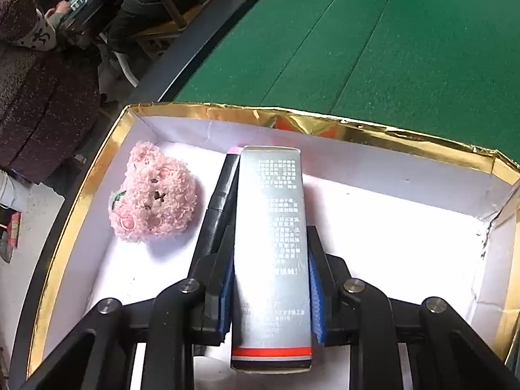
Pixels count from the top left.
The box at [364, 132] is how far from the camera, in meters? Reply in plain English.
The z-distance from the camera to the box at [364, 132] is 0.105 m.
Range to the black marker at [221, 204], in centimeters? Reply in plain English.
The depth of the black marker at [221, 204] is 12.7 cm.
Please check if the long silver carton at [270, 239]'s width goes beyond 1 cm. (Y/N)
Y
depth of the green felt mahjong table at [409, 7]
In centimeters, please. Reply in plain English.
The distance between the lens and the green felt mahjong table at [409, 7] is 17.8 cm.
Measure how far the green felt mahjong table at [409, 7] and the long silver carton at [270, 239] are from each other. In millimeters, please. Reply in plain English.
The vector from the green felt mahjong table at [409, 7] to the long silver carton at [270, 239] has a length of 207 mm.
